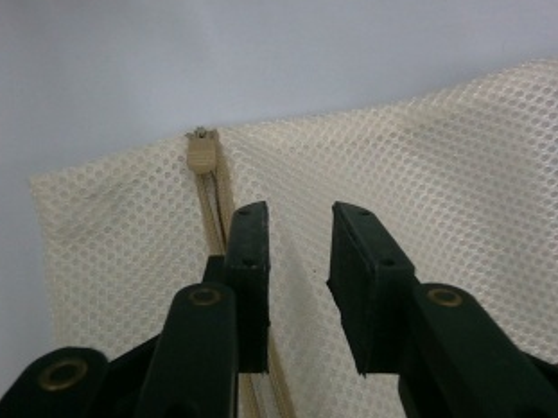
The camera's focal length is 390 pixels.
### What's the distance between the bag at <497, 174> and the spot at pixel <234, 302>?
Approx. 140 millimetres

### What depth does the camera see the bag at <497, 174> at?
Approx. 162 millimetres

### Quick one: depth of the spot at pixel <81, 103>?
Approx. 159 millimetres

### Depth to the spot at pixel <234, 302>, please.
Approx. 66 millimetres

### From the camera, how far is the spot at pixel <325, 47>?
Approx. 180 millimetres

### What's the range from the camera to the spot at pixel <103, 223>?
Approx. 150 millimetres

